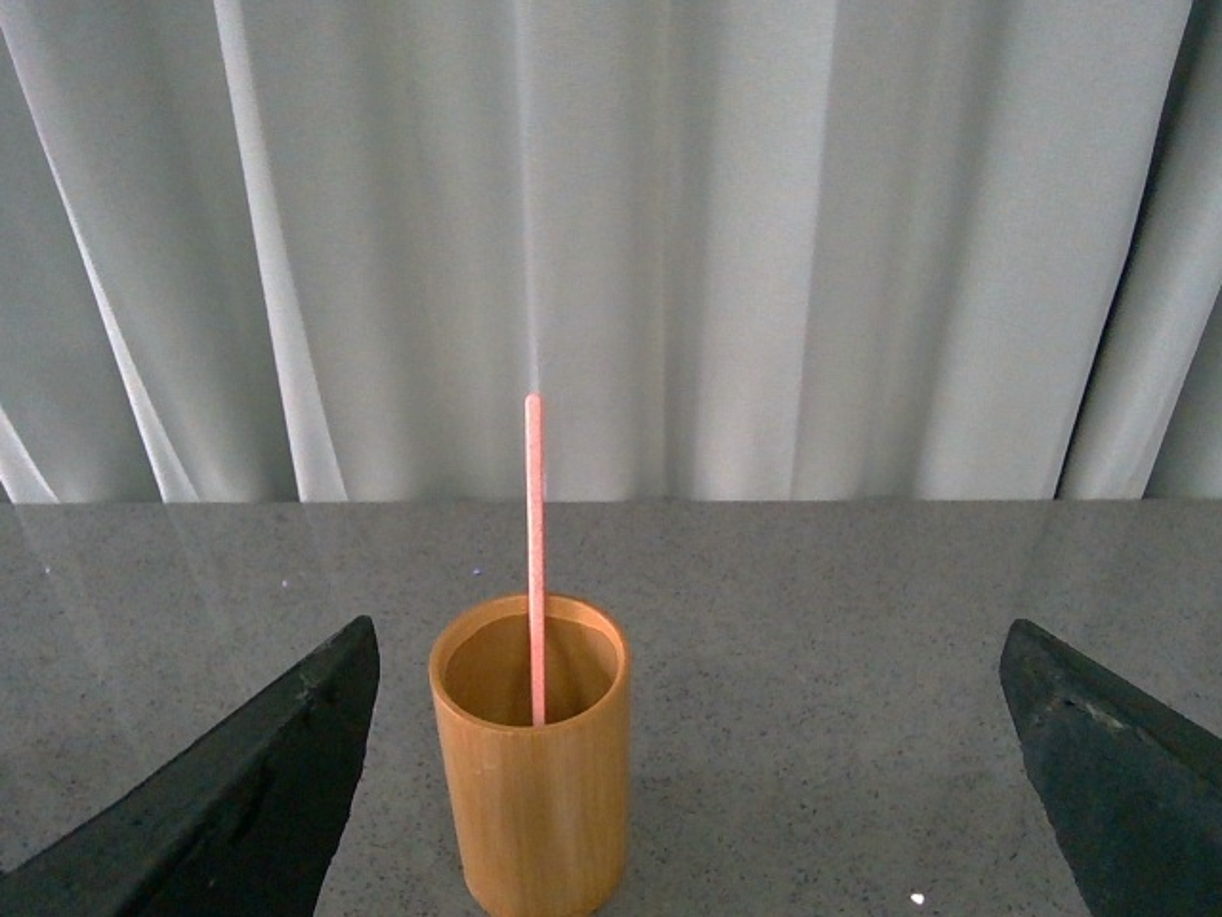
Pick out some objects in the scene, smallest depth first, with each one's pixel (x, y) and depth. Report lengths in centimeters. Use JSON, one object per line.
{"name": "orange cup", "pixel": [539, 812], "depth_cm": 30.0}
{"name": "pink stick", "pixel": [533, 404], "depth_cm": 33.6}
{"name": "grey curtain", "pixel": [262, 249], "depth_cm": 52.8}

